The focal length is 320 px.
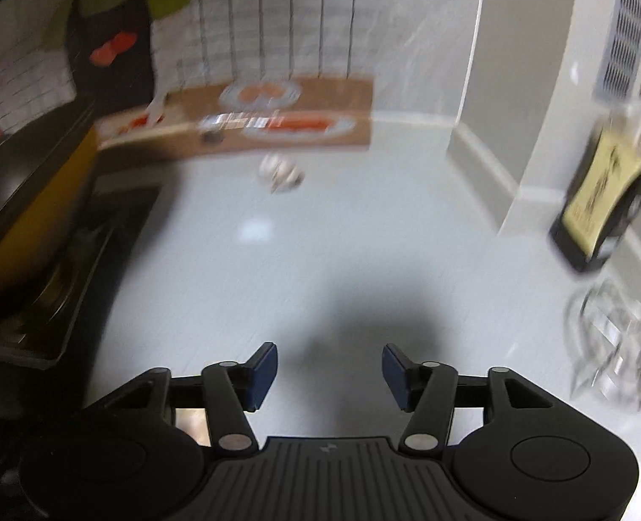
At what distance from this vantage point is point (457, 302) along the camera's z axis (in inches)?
10.40

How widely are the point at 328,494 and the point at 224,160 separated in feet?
1.482

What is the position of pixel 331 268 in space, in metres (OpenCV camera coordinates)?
(0.010, 0.007, 0.290)

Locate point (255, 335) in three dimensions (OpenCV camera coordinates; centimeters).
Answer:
(-5.1, 5.8, 23.8)

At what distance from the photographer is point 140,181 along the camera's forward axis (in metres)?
0.395

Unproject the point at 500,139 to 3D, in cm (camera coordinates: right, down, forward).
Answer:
(21.5, -14.9, 31.9)

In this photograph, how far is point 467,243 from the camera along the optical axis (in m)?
0.320

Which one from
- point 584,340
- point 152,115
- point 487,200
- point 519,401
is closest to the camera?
point 519,401

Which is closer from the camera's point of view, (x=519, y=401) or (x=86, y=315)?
(x=519, y=401)

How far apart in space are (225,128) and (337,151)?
0.171 metres

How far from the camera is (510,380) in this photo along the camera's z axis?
0.246 ft

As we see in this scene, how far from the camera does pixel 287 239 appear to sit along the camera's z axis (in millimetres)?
315

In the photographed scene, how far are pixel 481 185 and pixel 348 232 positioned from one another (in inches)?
7.50

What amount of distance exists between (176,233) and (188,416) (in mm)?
205

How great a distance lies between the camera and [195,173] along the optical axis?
1.333 feet

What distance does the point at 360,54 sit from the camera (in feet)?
1.211

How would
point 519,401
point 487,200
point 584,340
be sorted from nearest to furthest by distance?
point 519,401
point 584,340
point 487,200

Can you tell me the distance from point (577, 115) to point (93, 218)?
23.21 inches

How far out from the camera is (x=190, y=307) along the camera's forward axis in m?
0.254

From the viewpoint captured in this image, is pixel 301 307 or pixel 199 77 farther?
pixel 199 77

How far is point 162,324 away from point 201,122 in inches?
12.53

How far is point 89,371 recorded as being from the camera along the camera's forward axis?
203 millimetres
